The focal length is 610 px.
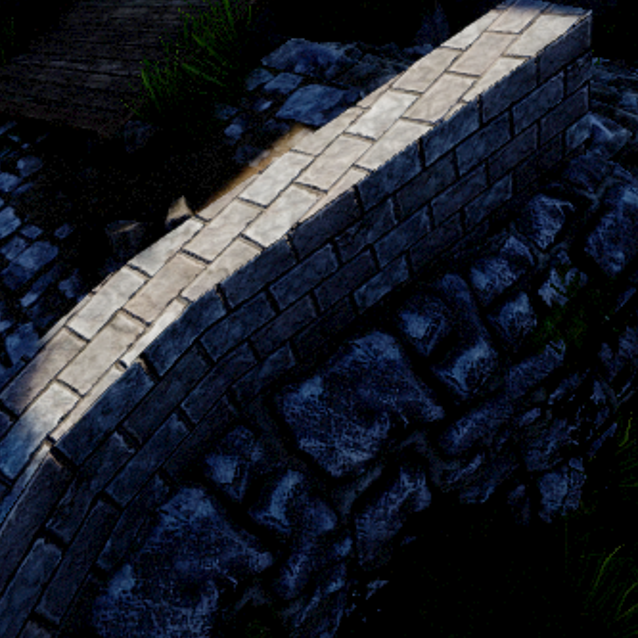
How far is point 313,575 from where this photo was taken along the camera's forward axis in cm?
310

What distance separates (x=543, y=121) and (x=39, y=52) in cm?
518

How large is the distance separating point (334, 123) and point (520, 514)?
7.95ft

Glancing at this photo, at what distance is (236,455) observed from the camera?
2825 millimetres

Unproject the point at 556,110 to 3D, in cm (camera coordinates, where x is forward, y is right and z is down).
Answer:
(310, 113, -103)

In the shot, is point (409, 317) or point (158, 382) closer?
point (158, 382)

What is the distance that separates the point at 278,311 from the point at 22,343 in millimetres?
1626

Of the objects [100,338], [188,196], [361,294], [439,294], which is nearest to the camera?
[100,338]

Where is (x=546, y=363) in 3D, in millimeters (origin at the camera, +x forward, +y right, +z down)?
(3313, 1079, 182)

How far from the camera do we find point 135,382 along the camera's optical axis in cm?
227

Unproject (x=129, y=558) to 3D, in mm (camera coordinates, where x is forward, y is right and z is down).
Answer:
(2539, -776, 945)

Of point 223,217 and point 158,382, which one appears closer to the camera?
point 158,382

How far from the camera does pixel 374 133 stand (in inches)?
106

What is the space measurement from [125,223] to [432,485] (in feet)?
7.20

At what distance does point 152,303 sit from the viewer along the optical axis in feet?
7.78

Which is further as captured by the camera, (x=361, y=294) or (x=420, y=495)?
(x=420, y=495)

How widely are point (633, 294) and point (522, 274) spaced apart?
28.5 inches

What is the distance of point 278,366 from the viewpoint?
2.90 m

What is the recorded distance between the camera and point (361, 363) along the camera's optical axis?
3006 millimetres

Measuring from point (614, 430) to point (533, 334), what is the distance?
89 centimetres

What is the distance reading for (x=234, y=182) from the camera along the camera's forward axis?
147 inches

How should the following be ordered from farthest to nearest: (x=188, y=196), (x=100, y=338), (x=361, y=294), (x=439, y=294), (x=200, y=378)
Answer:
(x=188, y=196) → (x=439, y=294) → (x=361, y=294) → (x=200, y=378) → (x=100, y=338)

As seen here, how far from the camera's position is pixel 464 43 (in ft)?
9.64
